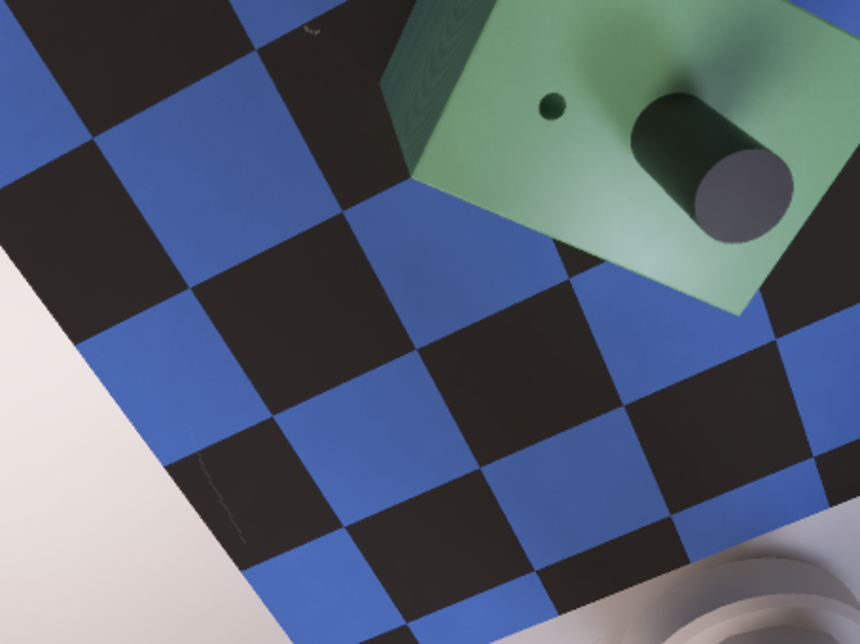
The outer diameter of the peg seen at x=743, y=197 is 0.016 meters.
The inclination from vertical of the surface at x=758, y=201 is 90°.
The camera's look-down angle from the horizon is 62°.
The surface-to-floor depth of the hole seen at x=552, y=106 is 0.006 meters.
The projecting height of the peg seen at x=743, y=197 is 0.035 meters.
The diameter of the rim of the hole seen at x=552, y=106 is 0.005 meters.
